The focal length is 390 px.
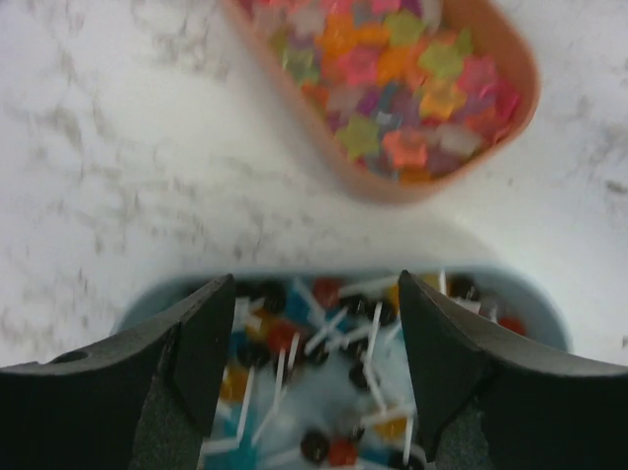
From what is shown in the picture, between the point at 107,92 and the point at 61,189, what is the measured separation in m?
0.059

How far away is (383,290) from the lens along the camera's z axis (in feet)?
0.593

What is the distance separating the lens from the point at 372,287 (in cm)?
18.0

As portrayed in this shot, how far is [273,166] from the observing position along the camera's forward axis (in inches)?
8.17

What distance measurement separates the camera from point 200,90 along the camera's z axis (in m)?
0.215

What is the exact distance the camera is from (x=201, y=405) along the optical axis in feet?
0.357

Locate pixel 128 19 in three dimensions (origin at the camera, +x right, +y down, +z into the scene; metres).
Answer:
(-0.107, -0.124, 0.223)

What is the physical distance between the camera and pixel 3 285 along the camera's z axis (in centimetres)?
20.1

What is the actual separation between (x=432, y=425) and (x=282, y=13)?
0.662 ft

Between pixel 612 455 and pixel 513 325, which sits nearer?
pixel 612 455

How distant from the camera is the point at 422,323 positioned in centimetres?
11.6

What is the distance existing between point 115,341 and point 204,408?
0.127ft

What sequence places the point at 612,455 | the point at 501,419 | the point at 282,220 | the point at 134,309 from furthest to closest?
the point at 282,220, the point at 134,309, the point at 501,419, the point at 612,455

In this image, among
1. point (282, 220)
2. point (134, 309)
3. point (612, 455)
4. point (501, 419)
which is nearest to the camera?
point (612, 455)

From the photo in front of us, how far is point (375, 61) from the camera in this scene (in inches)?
7.50

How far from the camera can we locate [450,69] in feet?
0.600

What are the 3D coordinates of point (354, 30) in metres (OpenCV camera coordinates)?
(0.021, -0.105, 0.197)

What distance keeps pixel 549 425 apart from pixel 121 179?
0.702ft

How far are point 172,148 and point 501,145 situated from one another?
16.5 cm

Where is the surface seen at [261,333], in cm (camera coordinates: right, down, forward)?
(-2.4, 4.5, 17.9)

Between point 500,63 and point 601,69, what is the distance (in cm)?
7.8

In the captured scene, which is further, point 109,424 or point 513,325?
point 513,325

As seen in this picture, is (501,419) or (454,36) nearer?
(501,419)
